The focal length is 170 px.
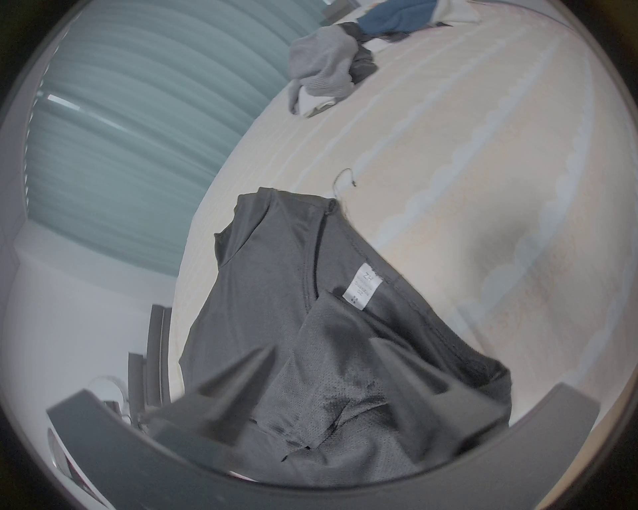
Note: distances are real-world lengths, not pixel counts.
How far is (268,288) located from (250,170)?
1.253 ft

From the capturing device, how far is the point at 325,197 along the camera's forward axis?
18.2 cm

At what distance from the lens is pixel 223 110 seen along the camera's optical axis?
0.965 metres

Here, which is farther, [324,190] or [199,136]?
[199,136]

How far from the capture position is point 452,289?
0.281ft

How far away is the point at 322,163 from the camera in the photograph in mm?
207

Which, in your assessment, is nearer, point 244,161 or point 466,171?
point 466,171

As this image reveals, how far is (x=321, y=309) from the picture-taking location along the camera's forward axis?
123mm

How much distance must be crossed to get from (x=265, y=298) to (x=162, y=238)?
2.246 m

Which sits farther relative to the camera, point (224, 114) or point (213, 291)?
point (224, 114)

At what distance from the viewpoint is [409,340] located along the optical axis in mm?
89

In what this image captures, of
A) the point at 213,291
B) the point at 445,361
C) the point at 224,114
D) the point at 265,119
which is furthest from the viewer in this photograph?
the point at 224,114

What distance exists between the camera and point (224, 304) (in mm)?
255

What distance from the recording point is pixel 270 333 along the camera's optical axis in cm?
16.7

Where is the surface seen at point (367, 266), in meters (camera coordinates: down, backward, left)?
(0.008, -0.123, -0.036)

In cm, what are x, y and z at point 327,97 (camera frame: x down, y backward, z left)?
(-27.7, -23.4, -1.6)

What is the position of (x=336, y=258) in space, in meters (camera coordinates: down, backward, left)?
(0.002, -0.145, -0.015)

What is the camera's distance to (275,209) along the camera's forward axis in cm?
23.2

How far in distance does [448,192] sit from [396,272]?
2.77 inches

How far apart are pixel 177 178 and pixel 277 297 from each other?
1.750m

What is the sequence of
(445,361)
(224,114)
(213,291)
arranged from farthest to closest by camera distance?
(224,114)
(213,291)
(445,361)

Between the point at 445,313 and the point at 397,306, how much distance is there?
3.0cm

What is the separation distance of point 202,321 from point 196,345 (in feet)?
0.231
